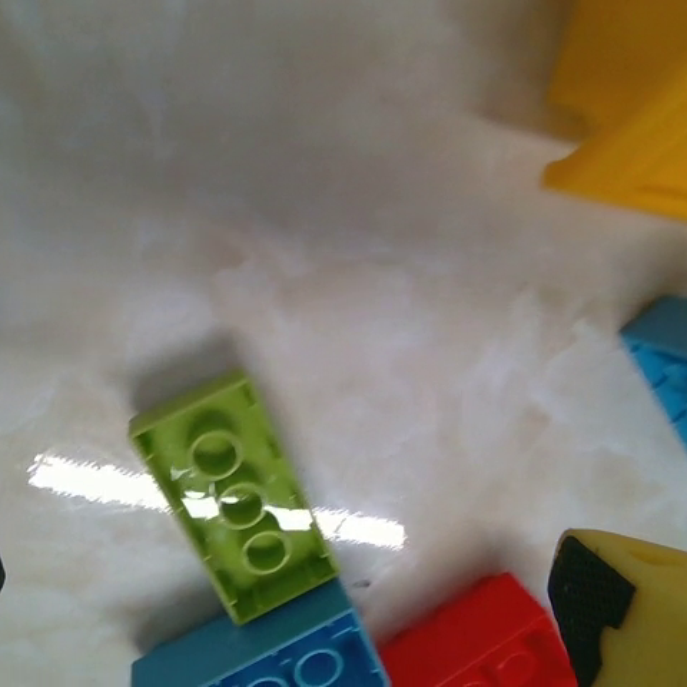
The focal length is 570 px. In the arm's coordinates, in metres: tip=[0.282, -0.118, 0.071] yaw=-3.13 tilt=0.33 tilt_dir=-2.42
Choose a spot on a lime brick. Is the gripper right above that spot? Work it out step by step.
Lime brick: at (236, 494)
Going straight down, the gripper lands at: (224, 442)
Offset right in the image ≈ 0.004 m
Offset up in the image ≈ -0.016 m
Image right, in the arm's axes = (cos(yaw), sin(yaw)) = (cos(-3.13), sin(-3.13)) = (-1.000, -0.012)
Image up, in the arm's axes = (-sin(yaw), cos(yaw)) = (0.012, -1.000)
Move = offset right * image right + offset up * image up = 0.004 * (-1.000, -0.012) + (-0.016) * (0.012, -1.000) = (-0.004, 0.016) m
Goal = tip + move = (0.282, -0.118) + (-0.004, 0.016) = (0.278, -0.102) m
Distance to move = sqrt((-0.004)^2 + 0.016^2) = 0.016 m
Lined up (within 0.02 m)? 0.016 < 0.02, so yes
